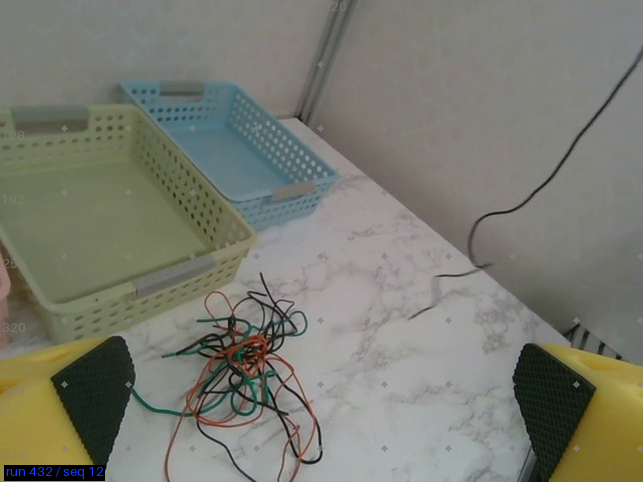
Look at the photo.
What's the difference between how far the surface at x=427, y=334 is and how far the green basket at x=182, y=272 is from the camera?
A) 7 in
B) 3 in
A
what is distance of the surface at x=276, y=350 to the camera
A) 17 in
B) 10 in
A
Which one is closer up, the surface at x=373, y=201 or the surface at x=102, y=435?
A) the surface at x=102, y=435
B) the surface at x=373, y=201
A
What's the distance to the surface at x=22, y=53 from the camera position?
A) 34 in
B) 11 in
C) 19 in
C
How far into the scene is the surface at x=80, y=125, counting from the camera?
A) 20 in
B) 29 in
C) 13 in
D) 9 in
A
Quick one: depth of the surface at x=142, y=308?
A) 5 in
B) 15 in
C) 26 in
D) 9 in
B
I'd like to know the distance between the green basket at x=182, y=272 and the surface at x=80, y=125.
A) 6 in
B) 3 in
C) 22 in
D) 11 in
D
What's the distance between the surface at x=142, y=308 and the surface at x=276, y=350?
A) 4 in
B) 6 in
B
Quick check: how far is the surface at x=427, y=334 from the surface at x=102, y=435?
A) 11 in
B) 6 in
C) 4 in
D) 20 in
D
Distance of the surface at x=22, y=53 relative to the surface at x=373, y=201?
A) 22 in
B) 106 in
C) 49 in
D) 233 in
A
